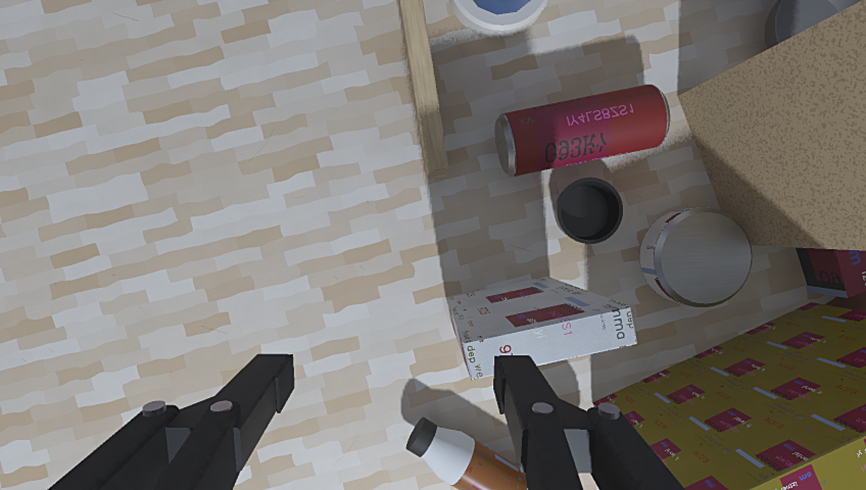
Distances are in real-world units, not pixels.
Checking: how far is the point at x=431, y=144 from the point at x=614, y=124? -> about 0.15 meters
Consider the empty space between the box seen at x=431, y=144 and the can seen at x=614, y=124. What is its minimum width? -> about 0.05 meters
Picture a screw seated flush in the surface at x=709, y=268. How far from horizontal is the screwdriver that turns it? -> about 90°
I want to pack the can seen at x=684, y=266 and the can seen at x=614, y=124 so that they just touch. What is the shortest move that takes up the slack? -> about 0.06 meters
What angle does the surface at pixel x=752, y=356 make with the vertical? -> about 0°
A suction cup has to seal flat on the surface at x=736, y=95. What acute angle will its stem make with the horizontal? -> about 0°
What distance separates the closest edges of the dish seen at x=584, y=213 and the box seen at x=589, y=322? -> about 0.04 meters
